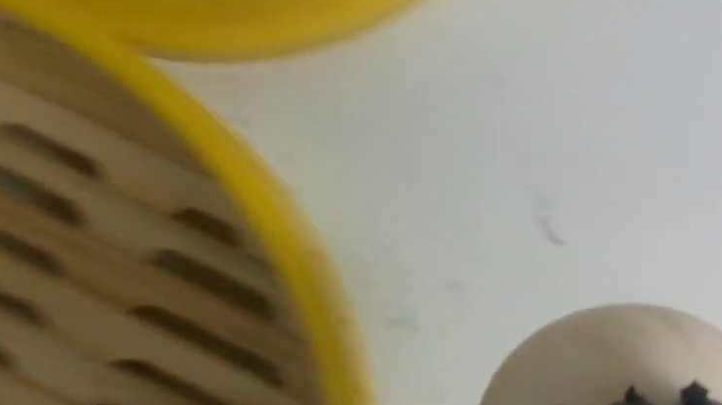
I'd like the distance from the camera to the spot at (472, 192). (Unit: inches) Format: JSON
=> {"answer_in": 9.7}
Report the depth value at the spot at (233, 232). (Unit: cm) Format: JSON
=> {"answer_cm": 21.7}
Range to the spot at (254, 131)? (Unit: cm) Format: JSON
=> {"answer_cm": 25.2}
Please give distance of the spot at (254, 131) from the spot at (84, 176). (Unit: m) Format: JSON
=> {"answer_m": 0.052}
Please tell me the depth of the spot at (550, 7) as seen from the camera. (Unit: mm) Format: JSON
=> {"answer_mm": 250}
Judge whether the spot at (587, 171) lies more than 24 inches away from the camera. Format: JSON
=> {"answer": false}
